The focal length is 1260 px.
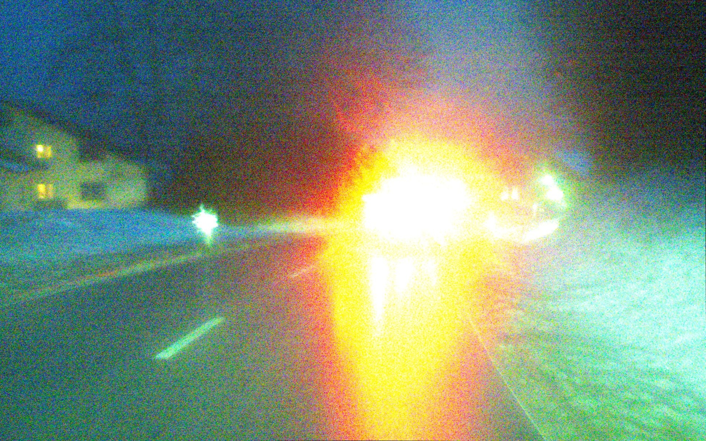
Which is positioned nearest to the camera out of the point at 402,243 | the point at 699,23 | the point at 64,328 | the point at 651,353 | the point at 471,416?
the point at 471,416

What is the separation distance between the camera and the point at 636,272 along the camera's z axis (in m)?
19.4

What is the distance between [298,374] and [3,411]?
9.31ft

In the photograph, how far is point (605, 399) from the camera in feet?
29.3

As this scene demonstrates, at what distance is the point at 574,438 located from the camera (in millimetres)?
8002

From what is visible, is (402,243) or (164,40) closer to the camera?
(402,243)

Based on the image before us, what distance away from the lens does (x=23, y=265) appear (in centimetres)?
2279

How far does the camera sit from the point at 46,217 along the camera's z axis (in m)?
39.8

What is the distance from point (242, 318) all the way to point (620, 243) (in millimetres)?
9949

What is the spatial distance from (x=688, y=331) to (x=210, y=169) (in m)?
40.1

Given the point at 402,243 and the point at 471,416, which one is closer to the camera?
the point at 471,416

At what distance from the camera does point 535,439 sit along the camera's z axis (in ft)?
26.6

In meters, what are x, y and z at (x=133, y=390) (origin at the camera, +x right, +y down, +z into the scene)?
(-1.72, 1.37, 9.96)

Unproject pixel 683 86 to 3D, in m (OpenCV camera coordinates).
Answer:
(9.11, -3.53, 34.55)

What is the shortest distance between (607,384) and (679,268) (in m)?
7.53

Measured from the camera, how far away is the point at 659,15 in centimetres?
3544

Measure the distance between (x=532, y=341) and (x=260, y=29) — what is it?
1524 inches

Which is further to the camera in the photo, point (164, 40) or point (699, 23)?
point (164, 40)

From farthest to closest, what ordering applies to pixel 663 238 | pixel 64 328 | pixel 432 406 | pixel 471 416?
pixel 663 238 > pixel 64 328 > pixel 432 406 > pixel 471 416

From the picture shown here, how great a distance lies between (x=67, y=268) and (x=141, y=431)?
15.0 metres

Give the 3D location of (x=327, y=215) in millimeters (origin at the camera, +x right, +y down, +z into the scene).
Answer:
(-1180, -3, 62622)

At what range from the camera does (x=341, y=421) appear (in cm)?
870

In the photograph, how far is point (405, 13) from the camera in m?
62.0
